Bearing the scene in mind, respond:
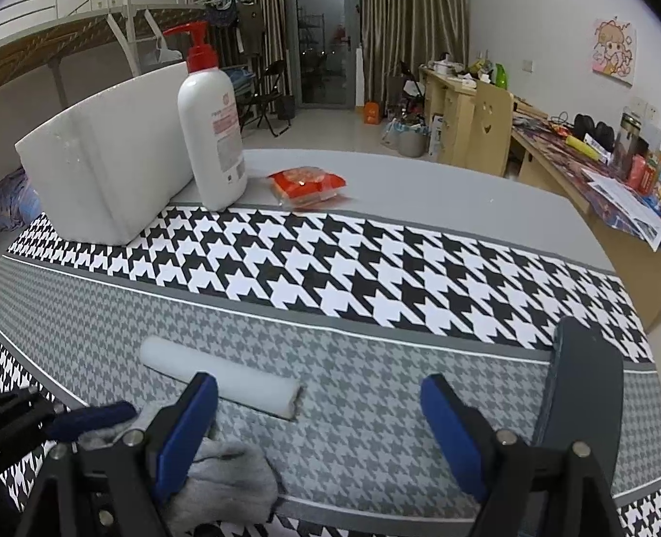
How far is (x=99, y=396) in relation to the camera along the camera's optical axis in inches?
5.52

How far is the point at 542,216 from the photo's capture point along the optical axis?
299mm

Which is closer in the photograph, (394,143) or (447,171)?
(447,171)

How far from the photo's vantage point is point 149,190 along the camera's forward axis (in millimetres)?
274

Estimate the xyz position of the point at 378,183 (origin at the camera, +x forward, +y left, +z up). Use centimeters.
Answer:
(32.8, -5.5, 9.8)

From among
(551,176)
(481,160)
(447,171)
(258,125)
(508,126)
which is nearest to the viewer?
(447,171)

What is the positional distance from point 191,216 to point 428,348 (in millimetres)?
261

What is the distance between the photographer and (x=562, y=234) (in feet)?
0.901

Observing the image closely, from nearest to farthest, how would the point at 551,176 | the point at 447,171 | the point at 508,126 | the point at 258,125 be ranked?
the point at 447,171 < the point at 551,176 < the point at 508,126 < the point at 258,125

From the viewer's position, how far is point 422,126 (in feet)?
6.905

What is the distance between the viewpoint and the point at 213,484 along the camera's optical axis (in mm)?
102

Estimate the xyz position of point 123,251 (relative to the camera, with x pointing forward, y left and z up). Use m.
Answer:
(0.251, 0.211, 0.022)

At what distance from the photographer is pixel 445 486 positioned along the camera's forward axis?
4.39 inches

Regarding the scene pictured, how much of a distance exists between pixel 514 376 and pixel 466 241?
0.441 feet

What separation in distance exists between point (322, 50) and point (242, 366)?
3970 millimetres

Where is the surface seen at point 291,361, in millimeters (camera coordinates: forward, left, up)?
(168, 23, -55)

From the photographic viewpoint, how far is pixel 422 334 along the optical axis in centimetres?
18.2

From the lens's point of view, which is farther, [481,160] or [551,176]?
[481,160]

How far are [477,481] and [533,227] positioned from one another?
0.310 metres

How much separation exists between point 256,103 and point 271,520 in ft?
10.796

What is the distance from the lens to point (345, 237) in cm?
25.4

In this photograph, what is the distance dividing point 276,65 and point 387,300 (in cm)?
279.9

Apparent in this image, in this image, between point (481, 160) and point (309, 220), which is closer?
point (309, 220)
